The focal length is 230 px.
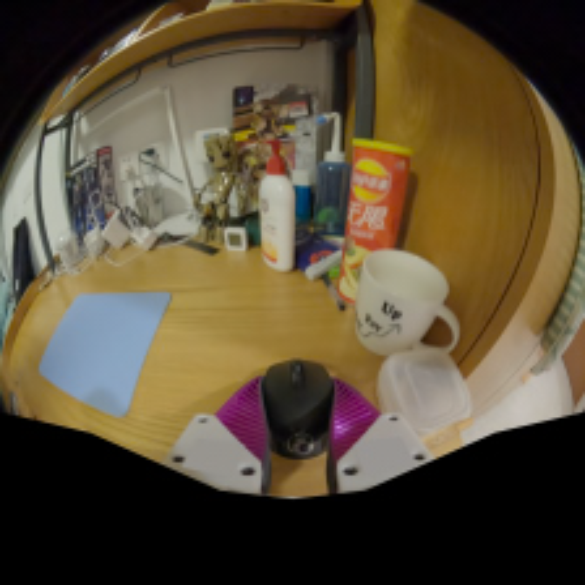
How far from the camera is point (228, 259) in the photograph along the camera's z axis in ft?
1.305

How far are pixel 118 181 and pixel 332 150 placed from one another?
0.621 metres

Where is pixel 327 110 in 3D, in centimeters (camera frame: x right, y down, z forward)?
(8.5, -44.2, 42.1)

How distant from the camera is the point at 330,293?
324 mm

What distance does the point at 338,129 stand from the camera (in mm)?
339

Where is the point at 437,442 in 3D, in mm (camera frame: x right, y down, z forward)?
(139, 145, 146)

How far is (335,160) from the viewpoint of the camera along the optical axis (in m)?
0.370

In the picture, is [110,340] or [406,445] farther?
[110,340]

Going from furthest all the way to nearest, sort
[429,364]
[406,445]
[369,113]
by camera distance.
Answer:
[369,113], [429,364], [406,445]

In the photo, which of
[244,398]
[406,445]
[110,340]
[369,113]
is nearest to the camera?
[406,445]

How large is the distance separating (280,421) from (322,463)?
8.8cm

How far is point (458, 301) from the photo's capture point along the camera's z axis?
0.187 m

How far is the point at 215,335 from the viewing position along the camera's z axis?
0.259m

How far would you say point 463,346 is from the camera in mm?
175

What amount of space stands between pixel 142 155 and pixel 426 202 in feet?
2.239

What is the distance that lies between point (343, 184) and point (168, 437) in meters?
0.454

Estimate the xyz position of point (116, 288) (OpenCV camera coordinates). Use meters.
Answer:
(-0.329, -0.006, 0.330)

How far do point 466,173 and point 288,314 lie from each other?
266mm

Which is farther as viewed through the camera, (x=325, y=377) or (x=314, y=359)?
(x=314, y=359)

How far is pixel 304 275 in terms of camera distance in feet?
1.181

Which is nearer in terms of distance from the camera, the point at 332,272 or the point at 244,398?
the point at 244,398

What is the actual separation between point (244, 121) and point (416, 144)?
37.8 centimetres

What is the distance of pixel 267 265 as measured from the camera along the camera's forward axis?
15.10 inches
